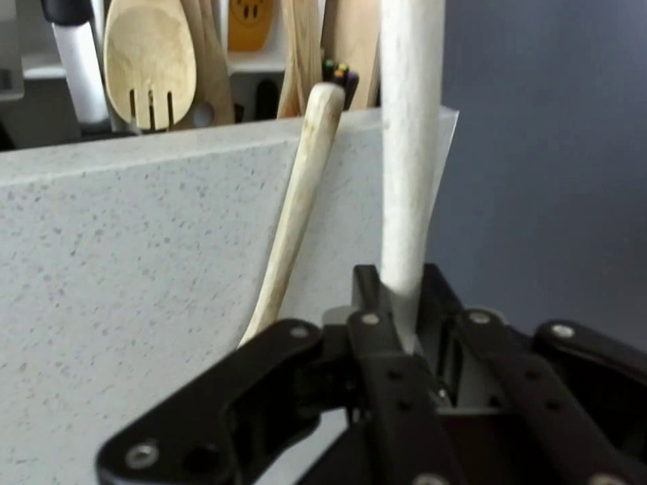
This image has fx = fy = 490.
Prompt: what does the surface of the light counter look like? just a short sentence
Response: it's whitish with small grey speckles all over.

Prompt: Is the spot at pixel (576, 168) nearer to the camera than the stick at pixel (411, 135), or the other way round?
Response: stick

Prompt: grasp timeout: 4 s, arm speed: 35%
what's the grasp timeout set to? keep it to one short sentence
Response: the grasp timeout is 4 s.

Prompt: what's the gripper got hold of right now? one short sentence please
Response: it's holding a pale, stick-like handle.

Prompt: Say the depth of the surface at (620, 174). Measure in centimetres.
Response: 47.3

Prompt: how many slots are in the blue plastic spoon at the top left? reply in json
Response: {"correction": "the slotted spoon at the top left is light wood, not blue plastic", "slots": 3}

